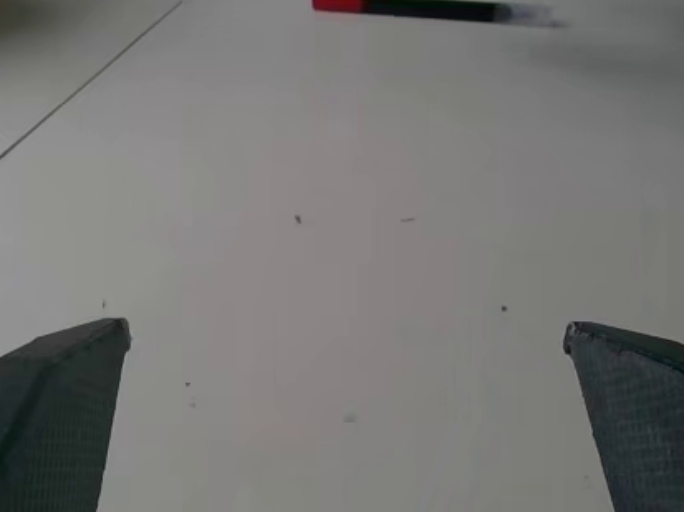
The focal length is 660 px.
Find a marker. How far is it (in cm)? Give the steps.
Pixel: (431, 9)
Opposite edges: (311, 0), (551, 17)
Apparent size = sqrt((551 - 311)^2 + (17 - 0)^2) = 241 px
Real size: about 14.2 cm
Distance = focal length * real size / apparent size = 660 * 14.2 / 241 = 38.9 cm
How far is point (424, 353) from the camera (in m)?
0.20
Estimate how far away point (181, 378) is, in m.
0.20
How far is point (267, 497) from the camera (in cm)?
17.4
